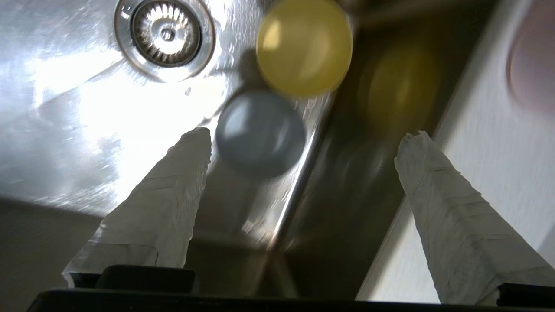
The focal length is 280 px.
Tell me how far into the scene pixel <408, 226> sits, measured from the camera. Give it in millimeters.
243 millimetres
